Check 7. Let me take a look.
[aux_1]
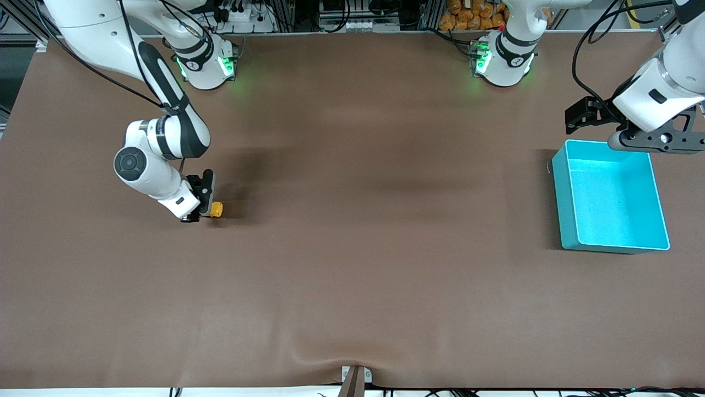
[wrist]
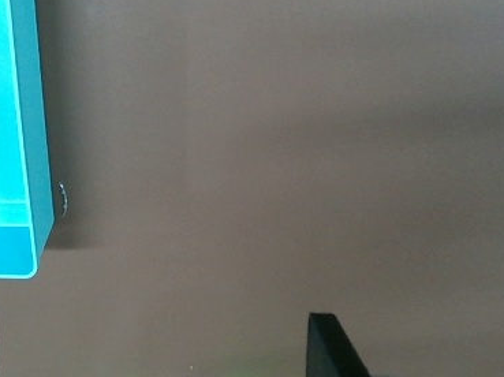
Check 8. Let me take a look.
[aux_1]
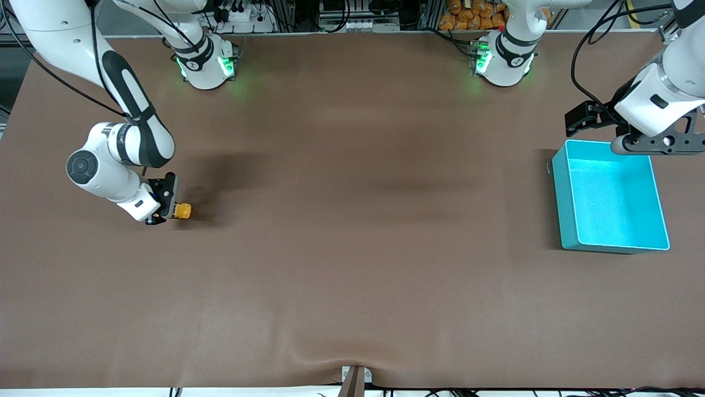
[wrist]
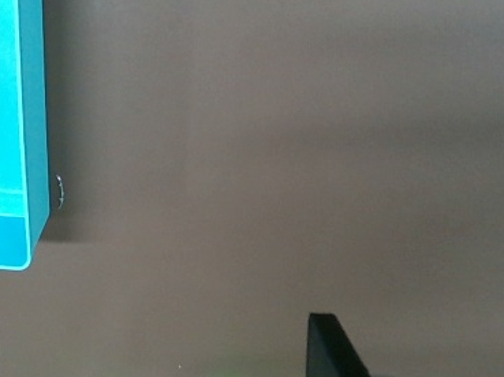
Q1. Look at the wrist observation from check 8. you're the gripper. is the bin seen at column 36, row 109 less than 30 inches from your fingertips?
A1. yes

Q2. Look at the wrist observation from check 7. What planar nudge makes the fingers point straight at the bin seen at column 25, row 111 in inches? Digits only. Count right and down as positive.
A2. [-6.1, -2.4]

